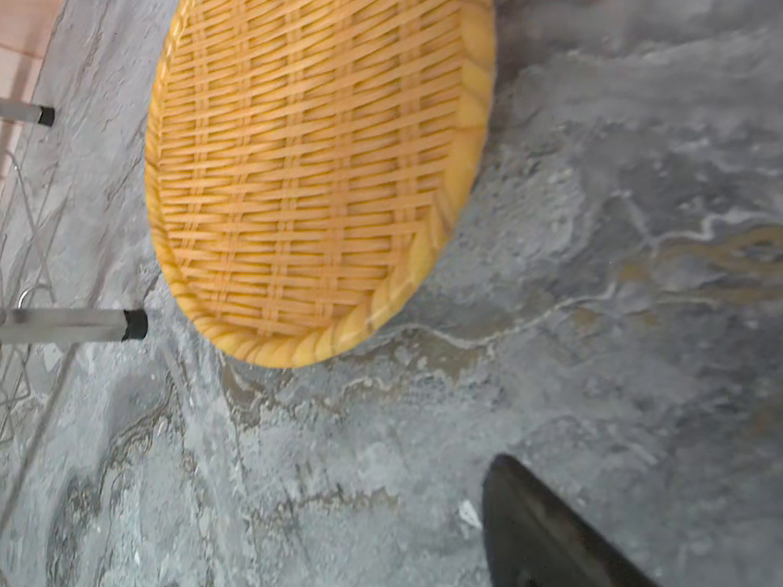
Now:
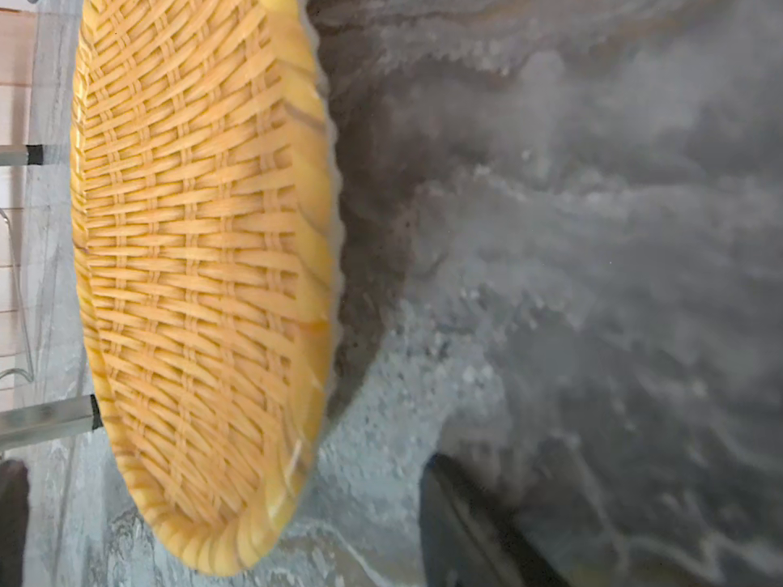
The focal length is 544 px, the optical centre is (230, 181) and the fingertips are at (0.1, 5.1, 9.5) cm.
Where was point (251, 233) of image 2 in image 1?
[380, 112]
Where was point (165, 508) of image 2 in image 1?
[260, 338]
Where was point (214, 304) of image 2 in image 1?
[321, 180]
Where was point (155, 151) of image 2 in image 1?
[255, 79]
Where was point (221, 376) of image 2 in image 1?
[330, 227]
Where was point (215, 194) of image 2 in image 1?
[330, 98]
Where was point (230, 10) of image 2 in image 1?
out of view
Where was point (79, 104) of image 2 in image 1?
[171, 43]
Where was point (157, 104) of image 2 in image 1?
[265, 40]
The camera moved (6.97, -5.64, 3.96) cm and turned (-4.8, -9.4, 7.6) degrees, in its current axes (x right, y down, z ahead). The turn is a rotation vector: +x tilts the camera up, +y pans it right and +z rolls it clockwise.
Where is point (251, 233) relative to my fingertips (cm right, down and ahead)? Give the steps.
Same point in image 1: (380, 112)
Lens distortion: small
With the camera's turn undone = (380, 112) rotated by (4.8, 9.4, -7.6) degrees = (470, 32)
Shift in x = 470 - 251 = 219 px
Pixels from centre = 470 - 230 = 240 px
Depth = (focal length * move right - pixels from centre * move ahead) / shift = (544 * 6.97 - 240 * 3.96) / 219 = (3791.68 - 950.4) / 219 = 2841.28 / 219 = 13.0 cm
Right of the camera = (x - centre x) * depth / focal length = (251 - 230) * 13.0 / 544 = 0.5 cm
Down from the camera = (y - centre y) * depth / focal length = (233 - 181) * 13.0 / 544 = 1.2 cm
Offset = (right, down, depth) - fingertips = (0.5, 1.2, 13.0) - (0.1, 5.1, 9.5) = (0.4, -3.9, 3.5) cm
Between the fingers? no
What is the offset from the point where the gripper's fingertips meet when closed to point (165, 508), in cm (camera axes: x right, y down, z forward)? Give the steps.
Same point in image 1: (260, 338)
Lens distortion: small
With the camera's turn undone = (260, 338) rotated by (4.8, 9.4, -7.6) degrees = (367, 282)
Shift in y = 282 - 508 = -226 px
Pixels from centre = 282 - 181 = 101 px
Depth = (focal length * move down - pixels from centre * move ahead) / shift = (544 * (-5.64) - 101 * 3.96) / (-226) = (-3068.16 - 399.96) / (-226) = -3468.12 / (-226) = 15.3 cm
Right of the camera: about -1.8 cm
Down from the camera: about 8.5 cm
Offset = (right, down, depth) - fingertips = (-1.8, 8.5, 15.3) - (0.1, 5.1, 9.5) = (-1.9, 3.4, 5.8) cm
Between the fingers? no
